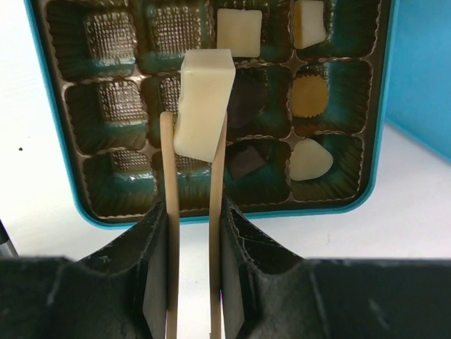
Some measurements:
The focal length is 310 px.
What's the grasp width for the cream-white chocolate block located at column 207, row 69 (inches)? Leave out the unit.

0.6

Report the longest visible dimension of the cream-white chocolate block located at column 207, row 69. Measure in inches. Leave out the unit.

1.5

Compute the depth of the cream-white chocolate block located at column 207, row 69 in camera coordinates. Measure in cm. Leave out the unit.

9.7

